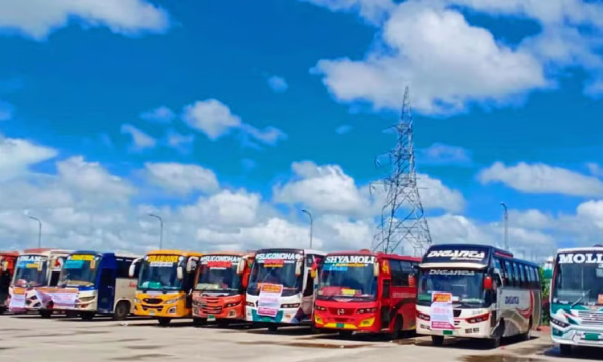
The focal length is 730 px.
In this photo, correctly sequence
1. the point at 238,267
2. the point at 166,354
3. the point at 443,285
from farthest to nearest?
the point at 238,267, the point at 443,285, the point at 166,354

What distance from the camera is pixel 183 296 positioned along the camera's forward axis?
2917 centimetres

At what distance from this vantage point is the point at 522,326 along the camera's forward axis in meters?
26.0

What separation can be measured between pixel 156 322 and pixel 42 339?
1132 cm

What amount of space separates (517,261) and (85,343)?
1495 centimetres

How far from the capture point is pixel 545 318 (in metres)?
38.5

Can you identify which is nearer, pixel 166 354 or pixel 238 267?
pixel 166 354

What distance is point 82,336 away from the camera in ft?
75.3

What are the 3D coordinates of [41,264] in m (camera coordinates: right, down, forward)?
(-11.85, 3.79, 33.03)

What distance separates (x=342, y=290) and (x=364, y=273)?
3.16 ft

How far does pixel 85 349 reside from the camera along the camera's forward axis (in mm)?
18656

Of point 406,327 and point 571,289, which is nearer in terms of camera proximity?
point 571,289

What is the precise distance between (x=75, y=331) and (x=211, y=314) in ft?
17.0

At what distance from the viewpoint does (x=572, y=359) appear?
766 inches

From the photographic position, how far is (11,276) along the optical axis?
3488 cm

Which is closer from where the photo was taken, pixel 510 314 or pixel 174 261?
pixel 510 314

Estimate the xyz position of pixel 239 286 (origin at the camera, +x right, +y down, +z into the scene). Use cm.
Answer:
(-240, 413, 2831)

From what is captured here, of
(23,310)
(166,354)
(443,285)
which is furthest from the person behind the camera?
(23,310)

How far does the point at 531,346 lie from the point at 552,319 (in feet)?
15.6

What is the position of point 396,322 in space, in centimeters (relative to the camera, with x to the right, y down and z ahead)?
(330, 489, 2512)

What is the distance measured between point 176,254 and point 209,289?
229 centimetres

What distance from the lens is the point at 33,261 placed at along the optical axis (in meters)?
33.1

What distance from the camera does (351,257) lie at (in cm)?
2472
